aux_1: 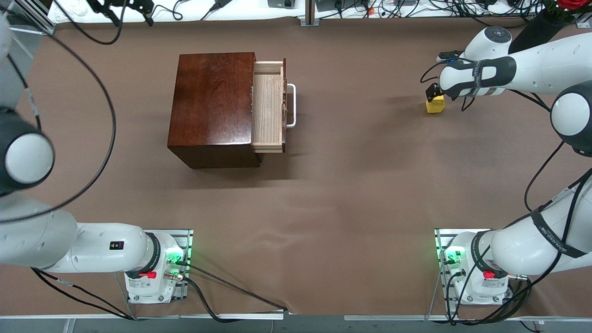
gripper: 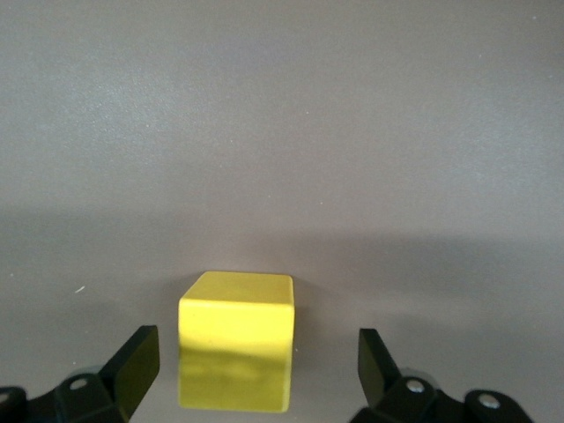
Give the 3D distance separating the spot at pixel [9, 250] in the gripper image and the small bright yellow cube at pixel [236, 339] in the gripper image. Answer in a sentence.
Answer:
That's roughly 0.145 meters.
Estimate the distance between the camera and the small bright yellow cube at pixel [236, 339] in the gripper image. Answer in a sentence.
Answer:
The camera is 0.147 meters from the small bright yellow cube at pixel [236, 339] in the gripper image.
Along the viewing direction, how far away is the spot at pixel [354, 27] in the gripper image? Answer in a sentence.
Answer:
It's about 0.177 meters away.
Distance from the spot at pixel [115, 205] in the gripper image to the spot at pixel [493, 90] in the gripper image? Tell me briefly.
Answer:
About 0.214 meters, straight-line.
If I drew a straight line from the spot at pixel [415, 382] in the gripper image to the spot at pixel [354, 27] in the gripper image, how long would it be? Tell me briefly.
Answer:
About 0.166 meters apart.
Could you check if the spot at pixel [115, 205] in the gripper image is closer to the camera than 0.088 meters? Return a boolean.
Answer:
False
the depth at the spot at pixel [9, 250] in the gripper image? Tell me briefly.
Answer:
0.190 meters.
